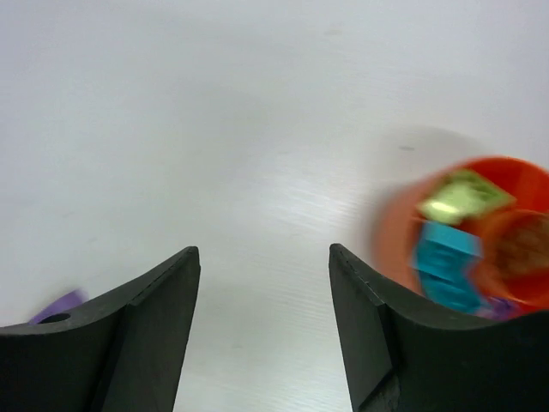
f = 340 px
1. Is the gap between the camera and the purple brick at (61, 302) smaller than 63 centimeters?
Yes
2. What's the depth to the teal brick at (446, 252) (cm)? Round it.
23
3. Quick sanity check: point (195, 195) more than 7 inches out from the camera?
Yes
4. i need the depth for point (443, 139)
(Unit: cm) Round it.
35
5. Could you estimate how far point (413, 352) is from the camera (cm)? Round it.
6
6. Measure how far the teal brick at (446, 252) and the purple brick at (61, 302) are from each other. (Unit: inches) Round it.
13
